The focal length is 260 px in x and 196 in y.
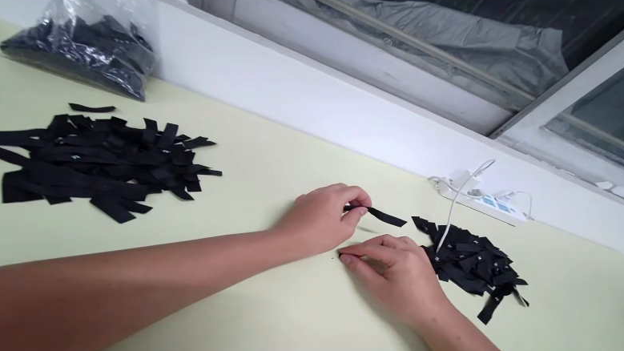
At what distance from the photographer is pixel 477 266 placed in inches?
12.74

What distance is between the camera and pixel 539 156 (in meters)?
0.582

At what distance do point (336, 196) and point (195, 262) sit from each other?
0.148 metres

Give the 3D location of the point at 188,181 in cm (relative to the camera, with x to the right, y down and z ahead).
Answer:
(-14.8, 1.2, 32.9)

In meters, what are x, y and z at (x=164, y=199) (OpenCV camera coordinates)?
(-0.159, 0.037, 0.292)

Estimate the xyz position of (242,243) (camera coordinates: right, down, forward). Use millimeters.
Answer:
(-57, 74, 207)

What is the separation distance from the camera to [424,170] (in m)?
0.574

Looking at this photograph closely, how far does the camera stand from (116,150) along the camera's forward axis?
317mm

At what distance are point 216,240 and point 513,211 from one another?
65.5cm

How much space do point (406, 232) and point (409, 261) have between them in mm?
175

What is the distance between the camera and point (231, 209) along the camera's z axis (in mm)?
311

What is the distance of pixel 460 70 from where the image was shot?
685 millimetres

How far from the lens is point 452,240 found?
367mm

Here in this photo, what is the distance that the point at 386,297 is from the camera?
0.741 ft

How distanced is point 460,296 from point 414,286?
152 mm

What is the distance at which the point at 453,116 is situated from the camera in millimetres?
609
